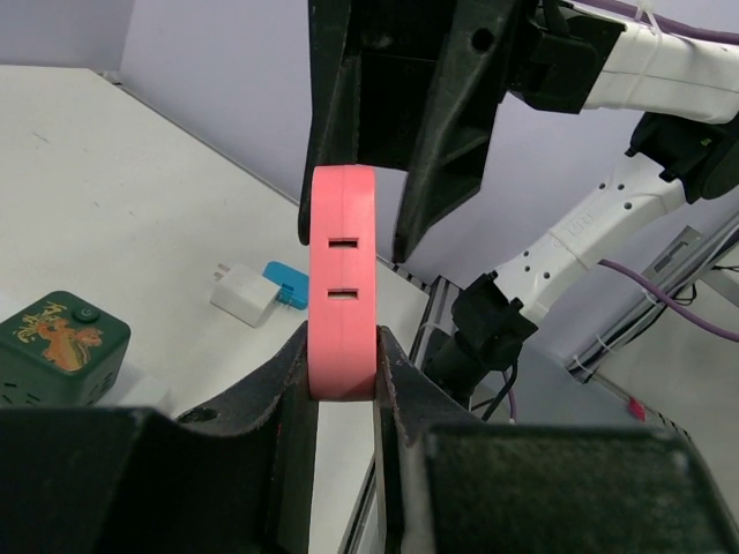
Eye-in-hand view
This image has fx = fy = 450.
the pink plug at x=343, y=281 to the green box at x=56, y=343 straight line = 23.1 cm
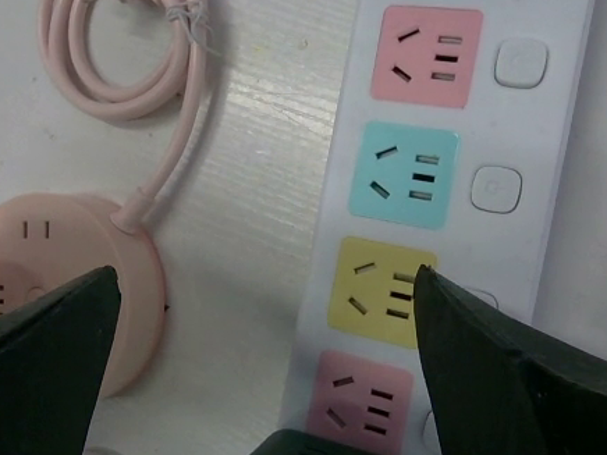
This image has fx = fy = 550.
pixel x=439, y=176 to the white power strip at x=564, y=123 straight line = 4.2 cm
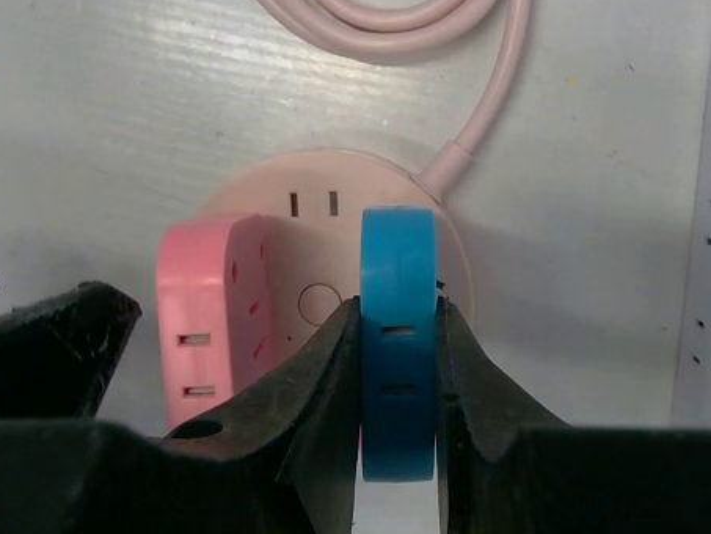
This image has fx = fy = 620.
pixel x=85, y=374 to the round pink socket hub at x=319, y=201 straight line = 8.4 cm
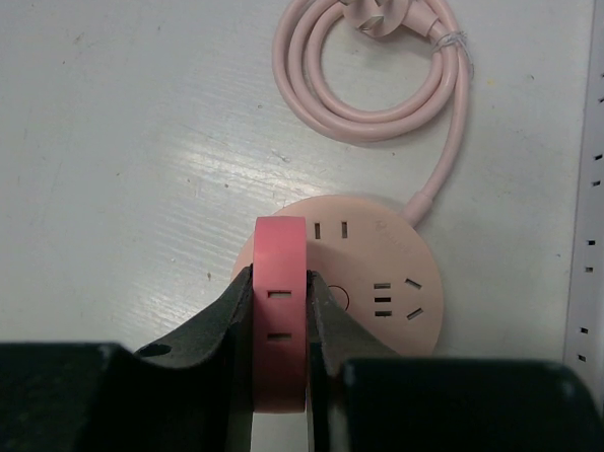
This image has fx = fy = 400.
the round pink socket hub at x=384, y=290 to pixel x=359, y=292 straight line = 1.1 cm
